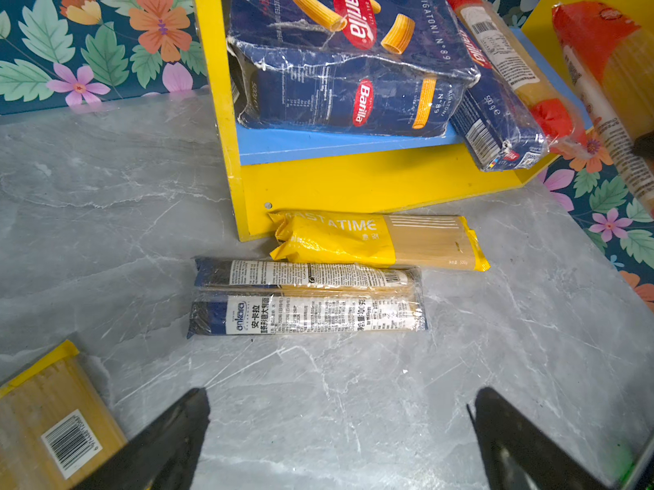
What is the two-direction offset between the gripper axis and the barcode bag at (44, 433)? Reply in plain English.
The alignment correction needed for the barcode bag at (44, 433) in the tool frame is 0.232 m to the left and 0.129 m down.

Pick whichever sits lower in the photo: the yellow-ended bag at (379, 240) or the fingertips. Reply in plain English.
In the photo, the fingertips appear lower than the yellow-ended bag at (379, 240).

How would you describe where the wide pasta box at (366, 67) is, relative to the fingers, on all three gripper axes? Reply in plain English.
Expressed in the hand's own frame, the displacement to the wide pasta box at (366, 67) is 0.020 m to the right, 0.109 m up and 0.177 m forward.

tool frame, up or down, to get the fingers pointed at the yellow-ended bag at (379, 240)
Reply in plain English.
For pointing at the yellow-ended bag at (379, 240), the required vertical shift in gripper coordinates is down.

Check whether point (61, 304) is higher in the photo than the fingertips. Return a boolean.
True.

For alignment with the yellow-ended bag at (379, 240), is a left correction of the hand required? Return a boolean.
False

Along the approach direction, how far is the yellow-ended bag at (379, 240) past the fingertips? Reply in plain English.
Along the gripper's pointing direction, the yellow-ended bag at (379, 240) lies ahead of the fingertips by 0.256 m.

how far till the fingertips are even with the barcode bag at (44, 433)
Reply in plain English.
The gripper's remaining advance to be level with the barcode bag at (44, 433) is 0.071 m.

